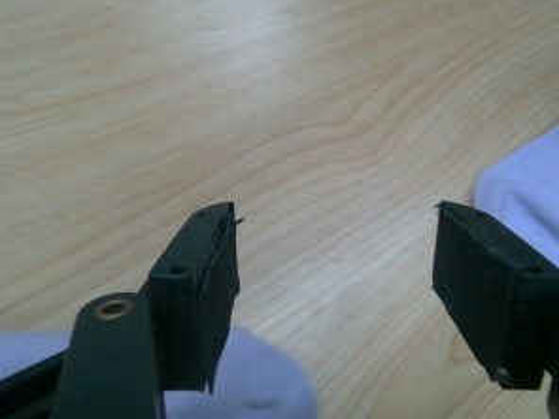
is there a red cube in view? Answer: No, no red cube.
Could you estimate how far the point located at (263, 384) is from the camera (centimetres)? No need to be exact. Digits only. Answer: 14
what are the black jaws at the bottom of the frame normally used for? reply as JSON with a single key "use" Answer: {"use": "gripping and picking up objects"}
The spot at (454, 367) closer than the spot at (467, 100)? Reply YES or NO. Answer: YES
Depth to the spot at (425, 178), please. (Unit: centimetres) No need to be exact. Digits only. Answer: 20
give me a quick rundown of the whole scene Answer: Two black gripper fingers are open over a light wood-grain surface, with nothing held between them. Pale lavender, soft-looking material is partly visible at the lower left and at the right edge. The rest of the surface in view is clear.
